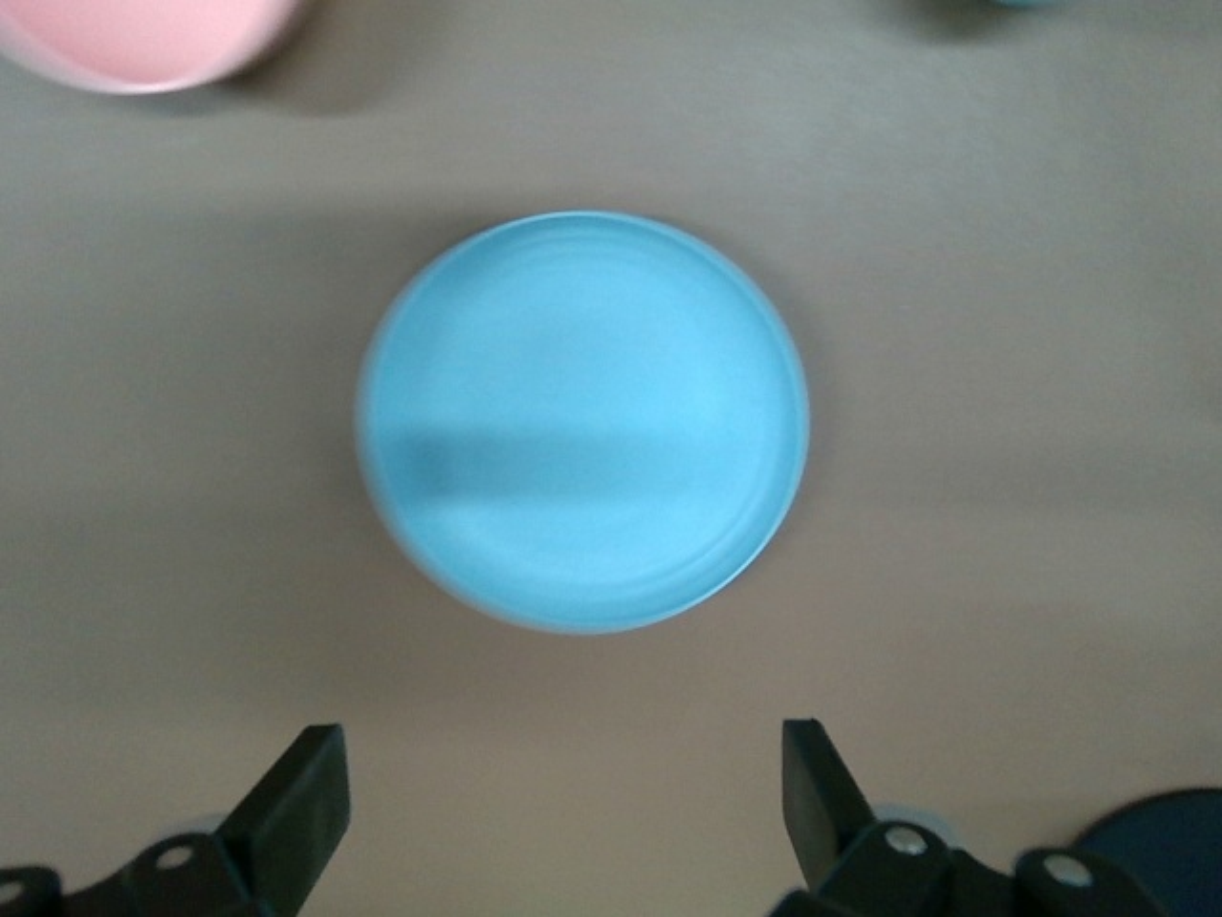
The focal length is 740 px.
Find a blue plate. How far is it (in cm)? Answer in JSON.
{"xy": [583, 400], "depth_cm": 35.3}
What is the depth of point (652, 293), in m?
0.335
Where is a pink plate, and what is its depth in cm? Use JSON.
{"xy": [104, 46], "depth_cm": 29.3}
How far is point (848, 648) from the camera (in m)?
0.397
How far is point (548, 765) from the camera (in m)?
0.429
